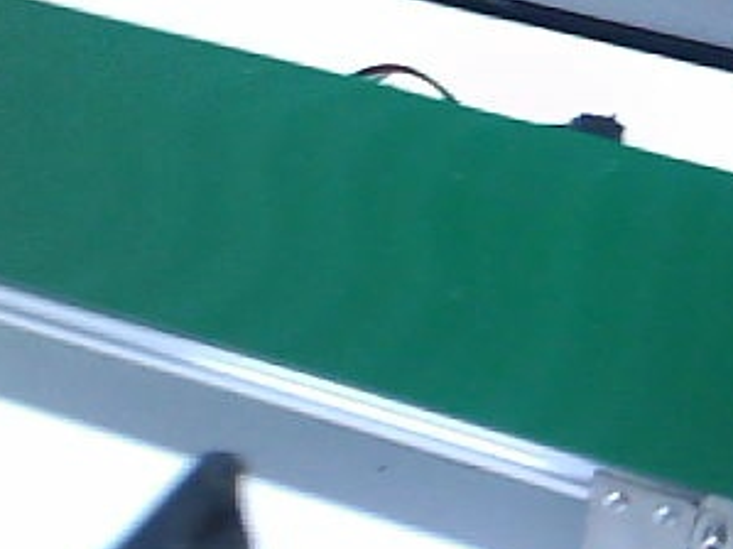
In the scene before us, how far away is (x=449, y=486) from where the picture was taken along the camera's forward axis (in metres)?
0.451

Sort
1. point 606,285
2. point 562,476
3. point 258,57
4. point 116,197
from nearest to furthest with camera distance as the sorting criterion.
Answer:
point 562,476
point 606,285
point 116,197
point 258,57

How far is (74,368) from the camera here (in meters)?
0.494

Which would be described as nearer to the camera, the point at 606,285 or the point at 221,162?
the point at 606,285

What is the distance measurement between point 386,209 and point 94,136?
0.119m

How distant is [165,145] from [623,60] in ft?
0.854

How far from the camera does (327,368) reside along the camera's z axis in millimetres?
398

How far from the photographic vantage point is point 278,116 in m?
0.483

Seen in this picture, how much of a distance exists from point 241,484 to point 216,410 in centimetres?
37.6

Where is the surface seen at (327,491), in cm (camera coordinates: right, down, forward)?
(-1.4, 7.9, 45.2)

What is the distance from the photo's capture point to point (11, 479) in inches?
18.10

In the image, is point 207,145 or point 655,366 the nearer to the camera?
point 655,366

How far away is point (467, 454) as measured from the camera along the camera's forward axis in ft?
1.275

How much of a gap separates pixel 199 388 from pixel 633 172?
0.189m

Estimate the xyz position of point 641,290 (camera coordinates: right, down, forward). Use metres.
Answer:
(0.096, 0.006, 0.418)

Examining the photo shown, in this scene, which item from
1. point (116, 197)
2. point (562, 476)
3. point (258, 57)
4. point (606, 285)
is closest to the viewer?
point (562, 476)

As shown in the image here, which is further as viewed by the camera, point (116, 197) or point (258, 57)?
point (258, 57)

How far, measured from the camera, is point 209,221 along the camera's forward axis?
1.457ft

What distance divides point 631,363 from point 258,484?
14.7cm

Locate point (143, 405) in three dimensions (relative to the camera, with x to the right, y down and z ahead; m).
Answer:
(-0.085, 0.050, 0.481)

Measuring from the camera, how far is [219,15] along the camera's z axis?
645mm

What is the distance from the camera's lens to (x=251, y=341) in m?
0.407
